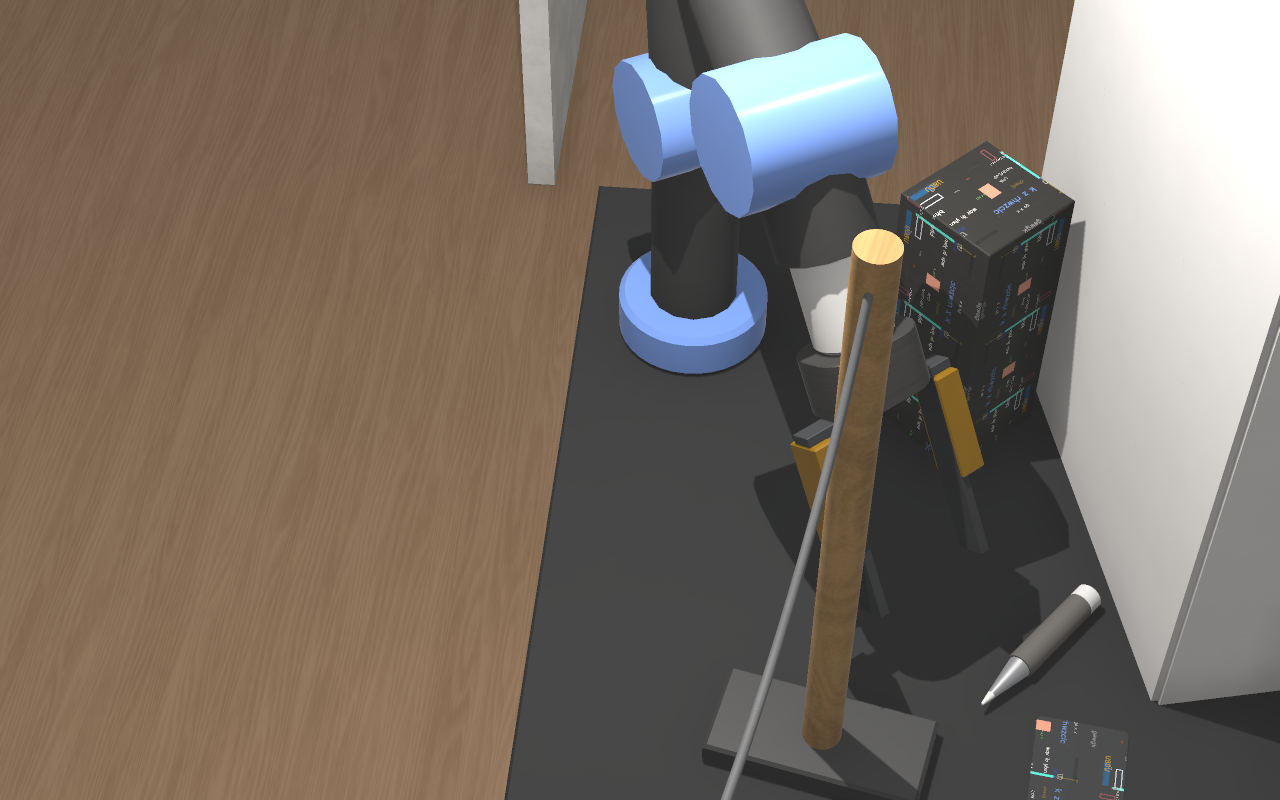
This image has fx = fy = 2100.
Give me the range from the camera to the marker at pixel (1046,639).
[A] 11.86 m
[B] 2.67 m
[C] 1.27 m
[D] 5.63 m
[C] 1.27 m
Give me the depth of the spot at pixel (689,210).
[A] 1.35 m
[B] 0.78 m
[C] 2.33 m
[A] 1.35 m
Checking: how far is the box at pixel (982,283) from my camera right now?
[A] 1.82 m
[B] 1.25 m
[B] 1.25 m
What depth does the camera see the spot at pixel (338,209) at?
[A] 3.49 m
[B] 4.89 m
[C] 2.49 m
[C] 2.49 m
